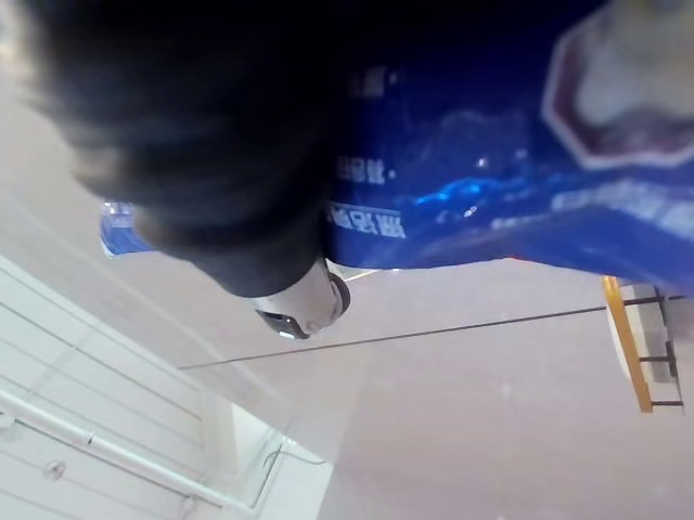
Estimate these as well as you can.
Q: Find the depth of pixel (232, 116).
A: 6.1 centimeters
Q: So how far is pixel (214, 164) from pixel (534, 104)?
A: 7.2 centimeters
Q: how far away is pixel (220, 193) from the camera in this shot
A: 6.9 centimeters
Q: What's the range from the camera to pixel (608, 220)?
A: 8.1 centimeters
